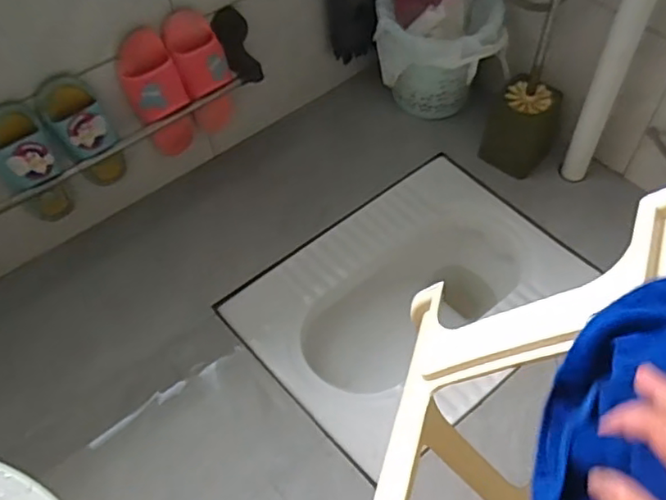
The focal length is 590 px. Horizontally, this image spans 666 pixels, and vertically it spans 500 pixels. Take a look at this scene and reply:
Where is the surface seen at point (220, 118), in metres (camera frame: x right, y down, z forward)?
(-0.213, -0.246, 1.206)

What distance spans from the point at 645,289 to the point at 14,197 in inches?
39.22

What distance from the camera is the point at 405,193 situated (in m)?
1.226

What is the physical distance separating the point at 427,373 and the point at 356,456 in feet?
1.132

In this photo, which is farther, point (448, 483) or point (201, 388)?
point (201, 388)

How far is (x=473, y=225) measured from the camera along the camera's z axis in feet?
3.881

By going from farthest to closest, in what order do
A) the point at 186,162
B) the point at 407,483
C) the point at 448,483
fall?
the point at 186,162, the point at 448,483, the point at 407,483

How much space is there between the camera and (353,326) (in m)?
1.074

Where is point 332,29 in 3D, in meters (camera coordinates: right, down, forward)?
(0.003, -0.436, 1.271)

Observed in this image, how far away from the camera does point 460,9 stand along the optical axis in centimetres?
121.6

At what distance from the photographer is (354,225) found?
1.186 metres

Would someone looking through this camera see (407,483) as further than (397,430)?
No

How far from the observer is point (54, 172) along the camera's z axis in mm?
1017

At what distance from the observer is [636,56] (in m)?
1.032

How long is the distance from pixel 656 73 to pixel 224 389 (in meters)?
0.919

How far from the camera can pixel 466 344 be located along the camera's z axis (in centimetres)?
58.8

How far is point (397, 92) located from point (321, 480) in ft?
2.712

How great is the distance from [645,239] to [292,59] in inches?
34.39

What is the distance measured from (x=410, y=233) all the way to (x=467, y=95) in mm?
353

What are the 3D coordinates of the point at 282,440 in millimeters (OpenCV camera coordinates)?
(-79, 301, 904)

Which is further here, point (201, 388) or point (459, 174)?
point (459, 174)

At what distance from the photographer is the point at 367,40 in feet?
4.183

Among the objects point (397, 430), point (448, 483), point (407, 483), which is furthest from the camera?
point (448, 483)
